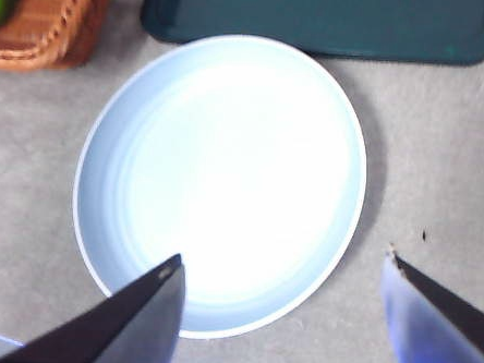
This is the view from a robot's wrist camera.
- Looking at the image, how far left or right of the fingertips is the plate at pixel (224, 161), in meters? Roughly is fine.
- 0.04 m to the left
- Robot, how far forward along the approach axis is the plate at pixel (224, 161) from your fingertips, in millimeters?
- around 205 mm
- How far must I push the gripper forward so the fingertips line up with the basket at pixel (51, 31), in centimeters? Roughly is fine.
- around 23 cm
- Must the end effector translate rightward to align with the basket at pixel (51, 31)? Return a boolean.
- false
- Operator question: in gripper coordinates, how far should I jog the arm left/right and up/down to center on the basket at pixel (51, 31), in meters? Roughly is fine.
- 0.15 m to the left / 0.04 m up
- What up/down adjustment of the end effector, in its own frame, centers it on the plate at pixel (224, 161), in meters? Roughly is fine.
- 0.04 m down
